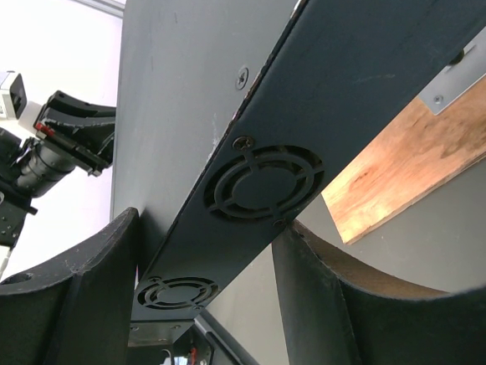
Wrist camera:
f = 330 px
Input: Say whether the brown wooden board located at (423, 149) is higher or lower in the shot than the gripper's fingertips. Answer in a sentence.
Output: The brown wooden board located at (423, 149) is higher in the shot.
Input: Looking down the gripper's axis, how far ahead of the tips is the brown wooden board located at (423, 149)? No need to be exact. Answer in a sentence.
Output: For the fingertips to be even with the brown wooden board, the arm must advance 155 millimeters.
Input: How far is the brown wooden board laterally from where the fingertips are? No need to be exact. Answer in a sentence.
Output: To line the gripper up with the brown wooden board, it needs to move 220 millimeters right.
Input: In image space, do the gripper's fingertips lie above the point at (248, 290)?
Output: Yes.
